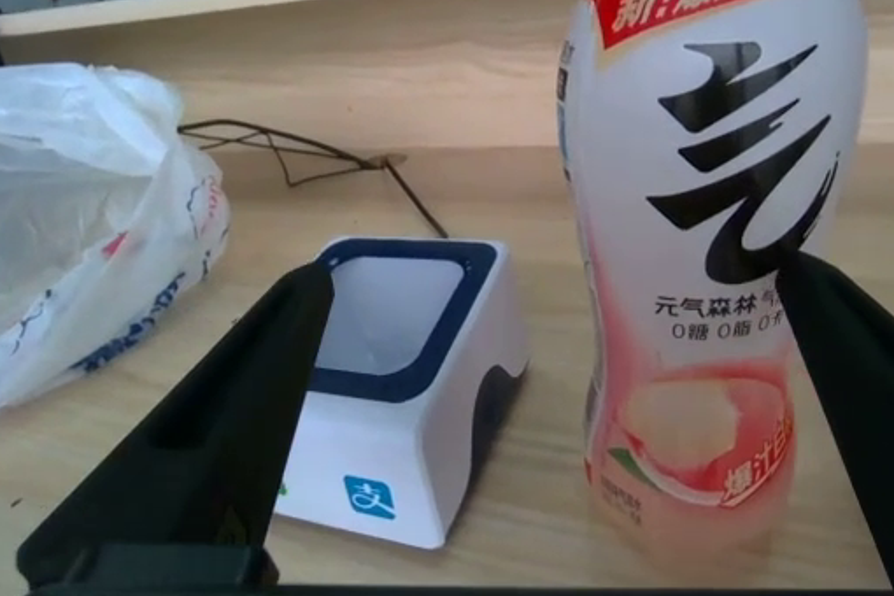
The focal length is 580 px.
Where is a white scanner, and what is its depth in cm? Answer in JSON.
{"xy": [400, 388], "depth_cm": 18.6}
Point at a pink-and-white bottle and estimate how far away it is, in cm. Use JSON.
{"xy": [707, 248], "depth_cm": 11.7}
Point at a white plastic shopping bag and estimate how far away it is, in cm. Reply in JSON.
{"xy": [69, 212], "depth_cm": 47.2}
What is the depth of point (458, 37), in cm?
52.0
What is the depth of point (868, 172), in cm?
42.2
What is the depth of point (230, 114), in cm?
64.4
